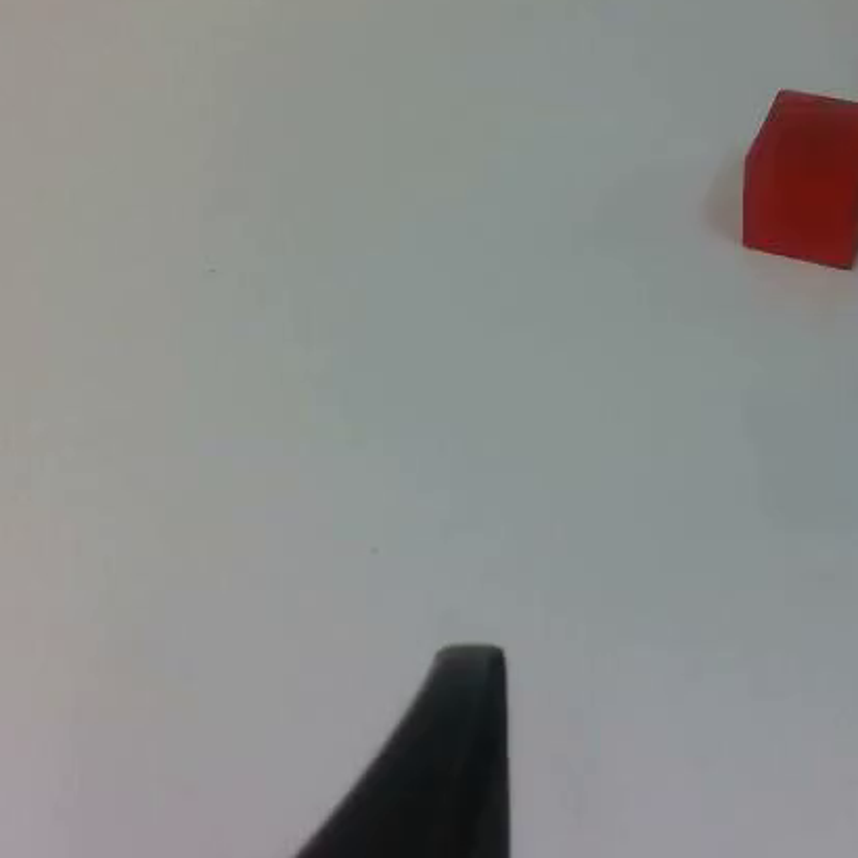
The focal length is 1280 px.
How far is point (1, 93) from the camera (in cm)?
68.2
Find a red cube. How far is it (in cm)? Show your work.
Pixel: (815, 166)
Endpoints: (798, 257), (827, 97)
Apparent size = √((827 − 798)² + (257 − 97)²) = 163 px
Real size ≈ 6.8 cm
Distance = focal length × real size ÷ apparent size = 1280 × 6.8 ÷ 163 = 53.4 cm
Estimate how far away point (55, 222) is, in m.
0.612
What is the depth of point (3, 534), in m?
0.495
